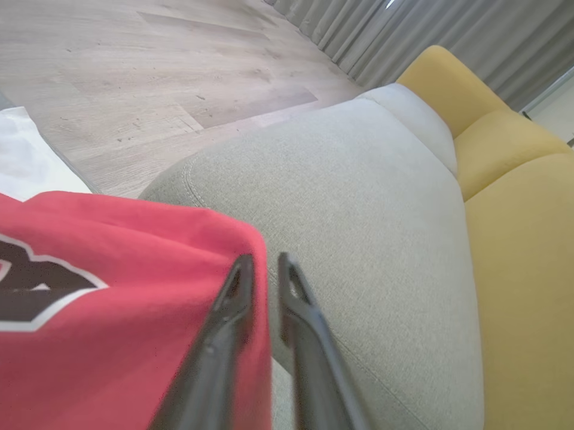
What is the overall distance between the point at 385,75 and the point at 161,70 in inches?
98.06

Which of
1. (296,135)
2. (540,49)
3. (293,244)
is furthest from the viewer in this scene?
(540,49)

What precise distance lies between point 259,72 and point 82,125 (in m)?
1.18

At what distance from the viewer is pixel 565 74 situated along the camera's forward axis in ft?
8.14

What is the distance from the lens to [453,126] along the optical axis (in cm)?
217.9

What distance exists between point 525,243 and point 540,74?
2695mm

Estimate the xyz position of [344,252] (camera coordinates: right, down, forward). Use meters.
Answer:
(0.076, 0.050, 0.399)

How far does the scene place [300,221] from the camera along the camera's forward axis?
38.9 cm

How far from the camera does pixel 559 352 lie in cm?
43.7

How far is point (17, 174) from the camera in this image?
0.632ft

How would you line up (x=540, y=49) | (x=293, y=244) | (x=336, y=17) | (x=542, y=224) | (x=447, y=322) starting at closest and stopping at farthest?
(x=293, y=244)
(x=447, y=322)
(x=542, y=224)
(x=540, y=49)
(x=336, y=17)

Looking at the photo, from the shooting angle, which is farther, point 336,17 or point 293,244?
point 336,17

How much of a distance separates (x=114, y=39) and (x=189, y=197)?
3.615 ft

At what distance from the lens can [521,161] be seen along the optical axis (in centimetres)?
115.8

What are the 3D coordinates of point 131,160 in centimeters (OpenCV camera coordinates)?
(-41.7, -14.5, 76.8)

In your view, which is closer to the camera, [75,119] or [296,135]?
[296,135]

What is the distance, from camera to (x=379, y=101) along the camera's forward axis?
52.64 inches

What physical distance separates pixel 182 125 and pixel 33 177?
33.73 inches

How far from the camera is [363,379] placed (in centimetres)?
33.0

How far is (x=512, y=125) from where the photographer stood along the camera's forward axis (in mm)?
1480

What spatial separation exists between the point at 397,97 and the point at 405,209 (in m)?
1.19

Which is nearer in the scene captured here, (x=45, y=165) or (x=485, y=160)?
(x=45, y=165)

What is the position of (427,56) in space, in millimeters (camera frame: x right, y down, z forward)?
(955, -1080, 2162)
